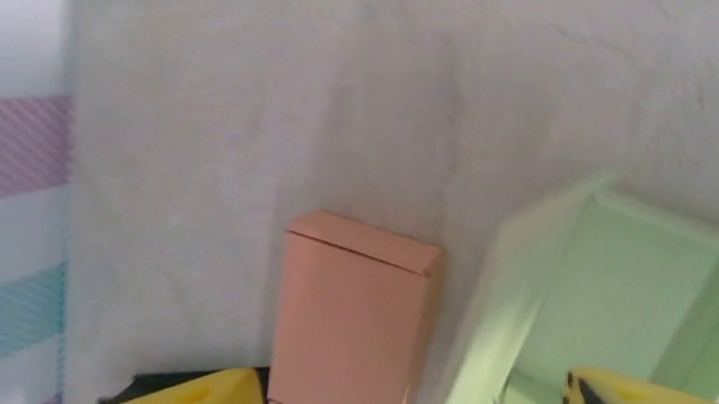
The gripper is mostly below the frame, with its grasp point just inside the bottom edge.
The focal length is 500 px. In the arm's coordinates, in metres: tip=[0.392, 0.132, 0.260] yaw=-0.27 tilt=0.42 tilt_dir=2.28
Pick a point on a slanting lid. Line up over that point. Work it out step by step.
Slanting lid: at (399, 251)
Spot straight below the gripper: (545, 178)
Offset right in the image ≈ -0.086 m
Offset up in the image ≈ -0.048 m
Image right, in the arm's axes = (cos(yaw), sin(yaw)) = (cos(-0.27), sin(-0.27)) = (0.964, -0.267)
Image up, in the arm's axes = (-sin(yaw), cos(yaw)) = (0.267, 0.964)
Move = offset right * image right + offset up * image up = -0.086 * (0.964, -0.267) + (-0.048) * (0.267, 0.964) = (-0.096, -0.023) m
Target = tip + move = (0.392, 0.132) + (-0.096, -0.023) = (0.296, 0.109) m
Length of the move = sqrt((-0.096)^2 + (-0.023)^2) = 0.099 m
Already lined up (within 0.02 m)? 0.099 >= 0.02, so no
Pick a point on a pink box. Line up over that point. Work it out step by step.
Pink box: at (360, 298)
Spot straight below the gripper: (545, 178)
Offset right in the image ≈ -0.111 m
Offset up in the image ≈ -0.079 m
Image right, in the arm's axes = (cos(yaw), sin(yaw)) = (cos(-0.27), sin(-0.27)) = (0.964, -0.267)
Image up, in the arm's axes = (-sin(yaw), cos(yaw)) = (0.267, 0.964)
Move = offset right * image right + offset up * image up = -0.111 * (0.964, -0.267) + (-0.079) * (0.267, 0.964) = (-0.128, -0.047) m
Target = tip + move = (0.392, 0.132) + (-0.128, -0.047) = (0.264, 0.085) m
Length of the move = sqrt((-0.128)^2 + (-0.047)^2) = 0.136 m
Already lined up (within 0.02 m)? 0.136 >= 0.02, so no
